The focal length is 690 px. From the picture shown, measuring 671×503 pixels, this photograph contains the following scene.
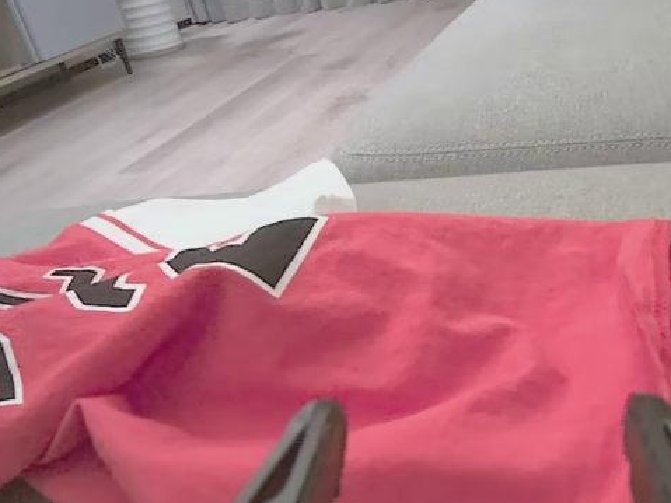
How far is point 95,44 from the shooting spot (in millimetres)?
3000

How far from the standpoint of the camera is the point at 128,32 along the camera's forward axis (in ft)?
10.452

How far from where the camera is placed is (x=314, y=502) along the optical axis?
8.9 centimetres

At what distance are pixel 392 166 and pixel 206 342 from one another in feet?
1.408

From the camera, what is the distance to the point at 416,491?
0.543 feet

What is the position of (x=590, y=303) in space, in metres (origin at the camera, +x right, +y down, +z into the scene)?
(0.084, 0.016, 0.221)

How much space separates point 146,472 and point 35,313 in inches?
3.06

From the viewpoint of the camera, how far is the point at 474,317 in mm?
218

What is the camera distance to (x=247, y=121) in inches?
85.36

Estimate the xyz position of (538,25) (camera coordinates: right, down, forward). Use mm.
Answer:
(228, -253, 793)

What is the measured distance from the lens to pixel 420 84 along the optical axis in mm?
712

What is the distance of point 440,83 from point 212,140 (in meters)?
1.454

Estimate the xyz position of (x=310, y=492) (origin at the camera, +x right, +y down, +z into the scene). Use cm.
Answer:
(-0.4, 3.1, 8.9)

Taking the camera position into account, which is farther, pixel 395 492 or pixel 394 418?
pixel 394 418

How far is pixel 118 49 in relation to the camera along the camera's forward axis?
126.73 inches

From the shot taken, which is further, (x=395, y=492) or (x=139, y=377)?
(x=139, y=377)

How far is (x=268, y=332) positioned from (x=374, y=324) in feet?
0.103

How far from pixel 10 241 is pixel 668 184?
0.386m

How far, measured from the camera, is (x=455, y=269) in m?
0.231

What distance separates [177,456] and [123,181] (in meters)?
1.791
